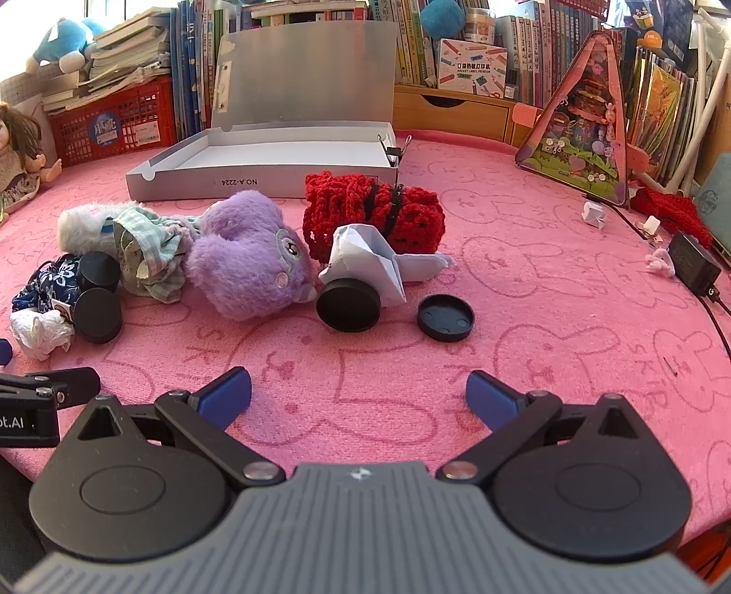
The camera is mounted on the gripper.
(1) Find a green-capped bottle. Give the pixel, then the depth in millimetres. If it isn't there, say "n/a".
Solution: n/a
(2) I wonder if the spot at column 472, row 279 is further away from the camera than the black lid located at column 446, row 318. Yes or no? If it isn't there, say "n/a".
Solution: yes
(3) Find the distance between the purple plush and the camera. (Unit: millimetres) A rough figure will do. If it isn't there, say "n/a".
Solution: 167
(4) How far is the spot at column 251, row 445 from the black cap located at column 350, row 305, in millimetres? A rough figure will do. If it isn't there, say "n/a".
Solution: 84
